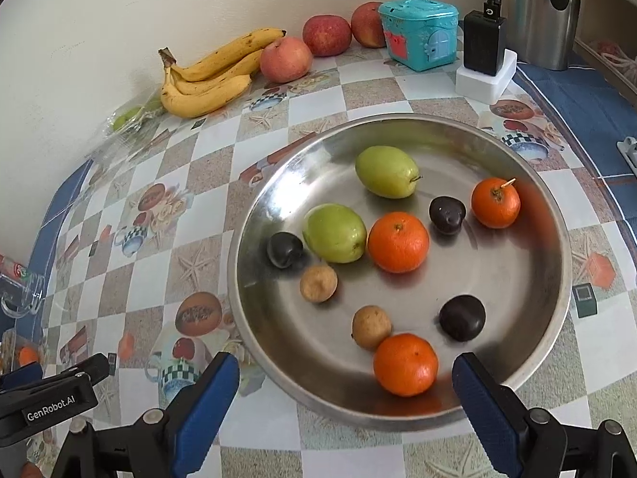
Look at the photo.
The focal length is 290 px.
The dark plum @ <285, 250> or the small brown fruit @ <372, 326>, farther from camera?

the dark plum

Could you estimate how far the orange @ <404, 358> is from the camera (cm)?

It's 15.1 cm away.

